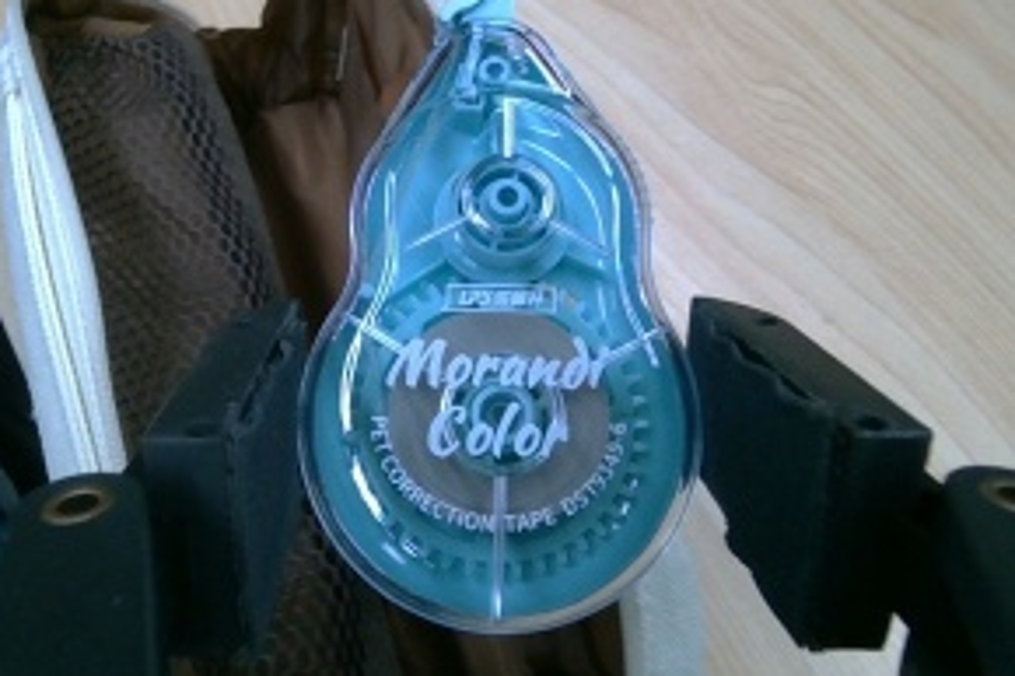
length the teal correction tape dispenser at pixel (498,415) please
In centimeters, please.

around 6.1 centimeters

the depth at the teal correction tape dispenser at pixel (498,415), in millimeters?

around 80 millimeters

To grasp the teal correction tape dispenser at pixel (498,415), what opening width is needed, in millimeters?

around 38 millimeters

